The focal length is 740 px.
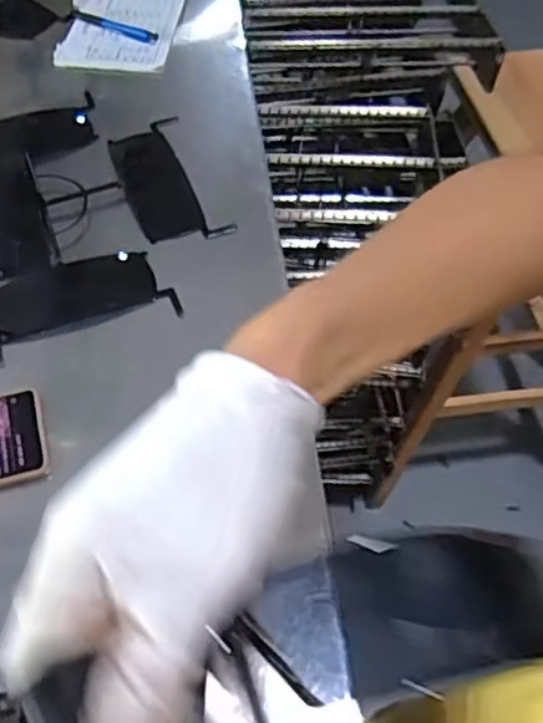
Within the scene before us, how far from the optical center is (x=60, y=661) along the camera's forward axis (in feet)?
0.658

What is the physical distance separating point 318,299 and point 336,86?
29.58 inches

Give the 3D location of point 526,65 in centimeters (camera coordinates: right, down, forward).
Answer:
(36.7, -43.3, 110.2)

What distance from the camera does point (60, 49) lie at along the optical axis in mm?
832

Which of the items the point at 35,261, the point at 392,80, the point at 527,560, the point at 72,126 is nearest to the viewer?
the point at 35,261

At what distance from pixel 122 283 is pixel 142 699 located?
1.914 ft

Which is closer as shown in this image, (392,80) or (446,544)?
(392,80)

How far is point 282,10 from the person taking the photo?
3.289 ft

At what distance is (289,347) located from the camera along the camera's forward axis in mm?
258

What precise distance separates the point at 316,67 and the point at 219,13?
0.467 ft

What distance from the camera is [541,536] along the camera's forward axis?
139.9 centimetres

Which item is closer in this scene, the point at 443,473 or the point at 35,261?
the point at 35,261

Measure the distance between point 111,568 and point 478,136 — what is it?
100.9 centimetres

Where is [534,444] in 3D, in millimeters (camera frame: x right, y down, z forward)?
(502, 157, 1510)

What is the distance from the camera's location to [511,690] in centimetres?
47.8

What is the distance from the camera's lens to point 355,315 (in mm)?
277

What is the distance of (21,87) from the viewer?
139.9cm

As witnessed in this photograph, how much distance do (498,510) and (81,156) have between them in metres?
1.037

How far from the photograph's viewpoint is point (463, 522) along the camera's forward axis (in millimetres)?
1407

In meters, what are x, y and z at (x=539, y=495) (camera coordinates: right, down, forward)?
(0.491, 0.245, 1.458)

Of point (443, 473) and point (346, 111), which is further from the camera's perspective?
point (443, 473)

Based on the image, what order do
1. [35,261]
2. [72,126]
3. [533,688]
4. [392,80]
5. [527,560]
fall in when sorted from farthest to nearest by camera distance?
[527,560] → [392,80] → [72,126] → [35,261] → [533,688]

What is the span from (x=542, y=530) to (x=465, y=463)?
0.172 m
